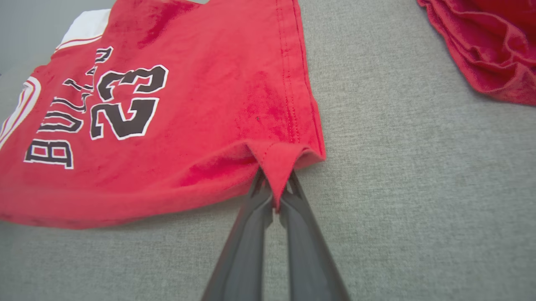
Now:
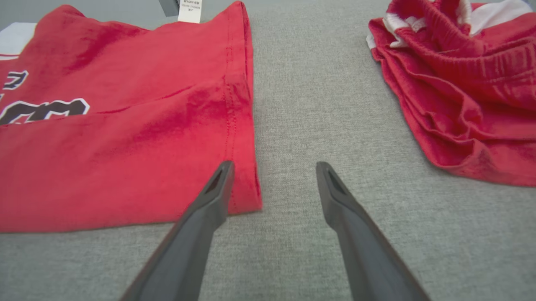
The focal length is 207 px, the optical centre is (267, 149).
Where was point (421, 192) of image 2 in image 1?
[466, 115]
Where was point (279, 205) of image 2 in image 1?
[336, 131]
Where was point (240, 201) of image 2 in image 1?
[305, 127]
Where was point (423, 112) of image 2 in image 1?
[468, 47]
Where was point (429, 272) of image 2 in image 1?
[472, 176]
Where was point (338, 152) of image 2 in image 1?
[388, 88]
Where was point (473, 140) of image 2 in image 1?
[516, 63]
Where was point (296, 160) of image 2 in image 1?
[349, 97]
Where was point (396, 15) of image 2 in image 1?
out of view
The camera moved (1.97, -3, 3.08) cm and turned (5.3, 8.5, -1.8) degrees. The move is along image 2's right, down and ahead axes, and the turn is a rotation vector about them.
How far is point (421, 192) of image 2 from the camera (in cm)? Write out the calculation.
Match in image 1: (466, 115)
Lens distortion: too large to triangulate
Depth by eye ≈ 11.8 cm
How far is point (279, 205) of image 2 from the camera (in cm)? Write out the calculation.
Match in image 1: (336, 131)
Lens distortion: small
Corrected for the turn = (336, 131) rotated by (-5.3, -8.5, 1.8) degrees = (303, 152)
Parallax in y = 152 - 205 = -53 px
Pixels from centre = 152 - 149 = 3 px
Depth = (focal length × move down - pixels from centre × move ahead) / parallax = (207 × (-3) - 3 × 3.08) / (-53) = (-621 - 9.24) / (-53) = -630.24 / (-53) = 11.9 cm
